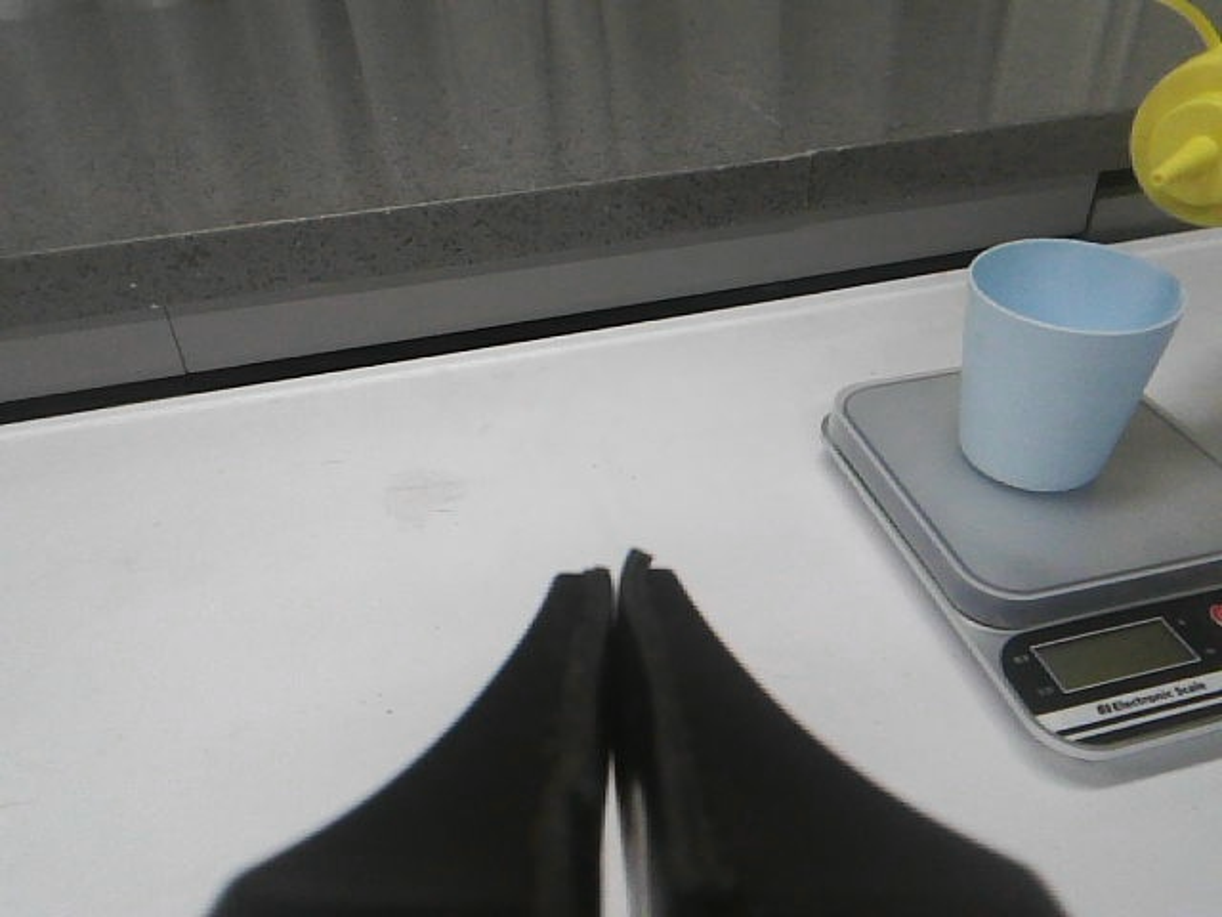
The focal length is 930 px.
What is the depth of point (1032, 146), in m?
0.593
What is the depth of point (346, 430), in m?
0.508
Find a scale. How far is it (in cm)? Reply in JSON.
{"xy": [1083, 593], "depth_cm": 35.0}
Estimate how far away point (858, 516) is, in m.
0.432
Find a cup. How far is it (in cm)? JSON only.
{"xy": [1062, 421], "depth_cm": 36.2}
